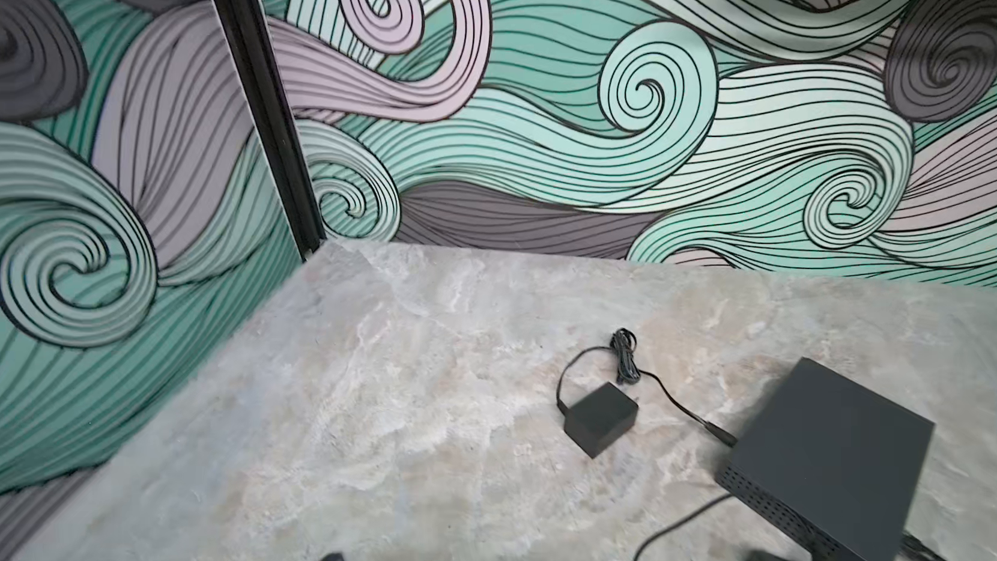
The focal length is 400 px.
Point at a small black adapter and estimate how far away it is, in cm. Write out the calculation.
Pixel: (603, 415)
Opposite edges: (573, 439), (626, 395)
Span in the image = √((626 - 573)² + (439 - 395)²) = 69 px
Real span ≈ 5.4 cm
Depth = focal length · real span / span in the image = 400 · 5.4 / 69 = 31.3 cm
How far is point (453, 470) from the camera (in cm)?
30.0
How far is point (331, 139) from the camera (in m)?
0.520
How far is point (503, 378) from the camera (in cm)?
37.4
